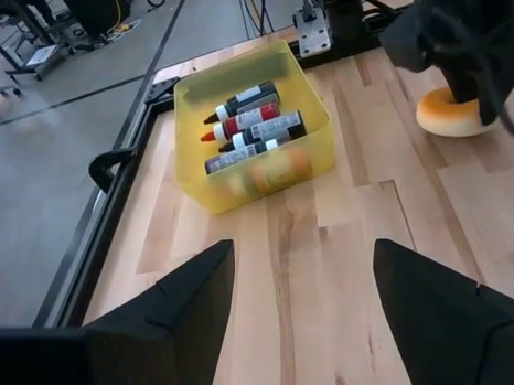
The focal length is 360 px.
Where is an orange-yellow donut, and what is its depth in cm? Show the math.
Pixel: (448, 119)
Opposite edges: (419, 101), (485, 130)
Size in pixels = sqrt((485 - 419)^2 + (130 - 101)^2) = 72 px
Physical size ≈ 7.6 cm
Distance from the camera = focal length * physical size / size in pixels = 360 * 7.6 / 72 = 38.0 cm
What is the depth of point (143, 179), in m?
0.532
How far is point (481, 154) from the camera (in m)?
0.366
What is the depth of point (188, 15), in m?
3.654
